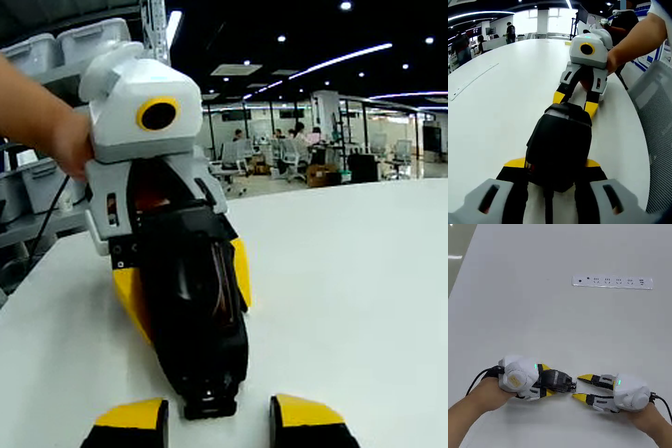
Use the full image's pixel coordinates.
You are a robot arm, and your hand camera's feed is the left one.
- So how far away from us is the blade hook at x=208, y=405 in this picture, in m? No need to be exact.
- Approximately 0.11 metres.
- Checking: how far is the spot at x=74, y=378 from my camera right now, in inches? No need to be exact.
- Approximately 5 inches.
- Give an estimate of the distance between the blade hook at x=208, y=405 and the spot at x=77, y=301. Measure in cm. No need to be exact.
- Approximately 18 centimetres.
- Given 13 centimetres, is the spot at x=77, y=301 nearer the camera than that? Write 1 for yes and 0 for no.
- 0
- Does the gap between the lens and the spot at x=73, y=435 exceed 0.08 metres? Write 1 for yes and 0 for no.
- 1
